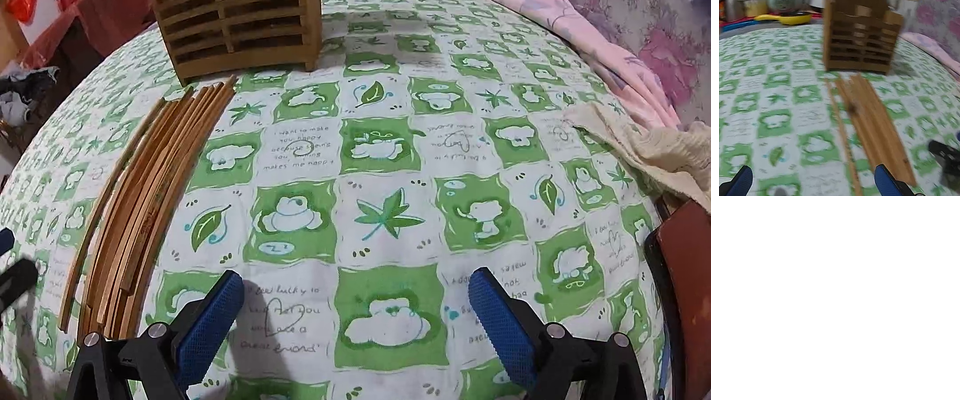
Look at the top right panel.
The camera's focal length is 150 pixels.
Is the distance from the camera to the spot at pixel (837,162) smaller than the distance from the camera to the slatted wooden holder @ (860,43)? yes
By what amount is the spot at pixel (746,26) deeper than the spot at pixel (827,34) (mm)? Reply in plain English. 337 mm, approximately.
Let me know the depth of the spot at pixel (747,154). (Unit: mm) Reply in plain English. That's 133 mm.
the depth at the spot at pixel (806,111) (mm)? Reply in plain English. Approximately 198 mm.
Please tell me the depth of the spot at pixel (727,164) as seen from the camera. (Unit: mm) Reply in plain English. Around 116 mm.
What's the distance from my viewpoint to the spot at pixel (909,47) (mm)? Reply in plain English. Somewhere near 555 mm.
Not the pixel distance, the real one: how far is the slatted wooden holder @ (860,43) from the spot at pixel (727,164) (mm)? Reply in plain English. Just about 281 mm.
